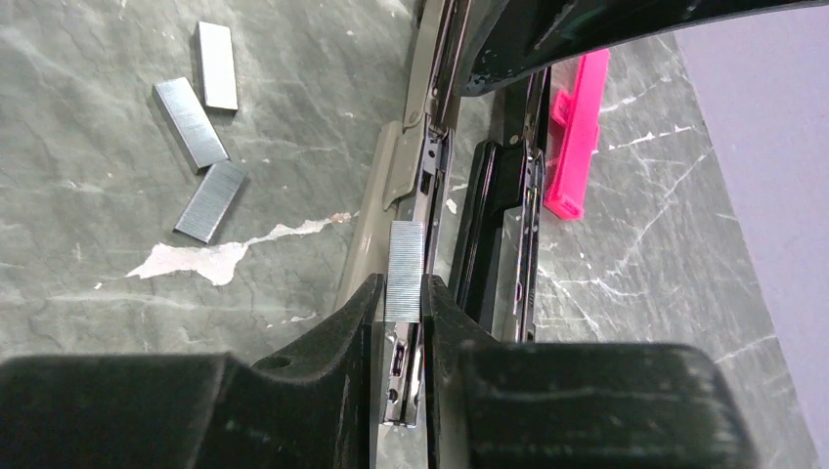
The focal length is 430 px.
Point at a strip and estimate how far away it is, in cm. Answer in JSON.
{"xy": [196, 139], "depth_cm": 15.7}
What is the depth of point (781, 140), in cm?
47.1
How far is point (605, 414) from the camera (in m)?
0.031
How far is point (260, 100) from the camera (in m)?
0.183
